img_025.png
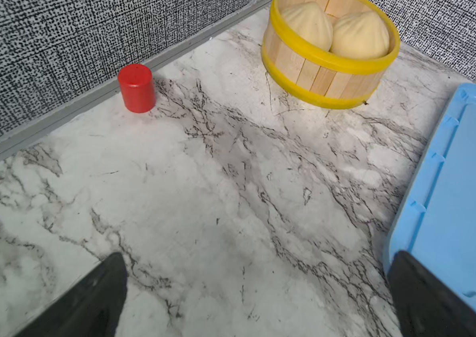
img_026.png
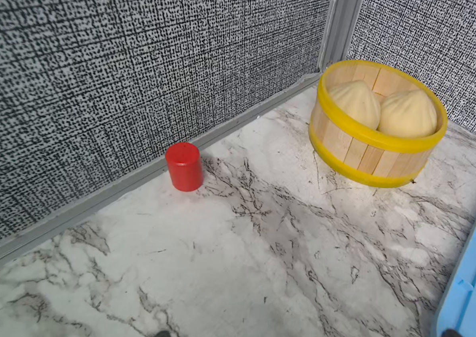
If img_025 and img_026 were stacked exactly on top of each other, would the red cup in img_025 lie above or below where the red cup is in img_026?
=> above
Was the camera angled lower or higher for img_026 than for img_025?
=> higher
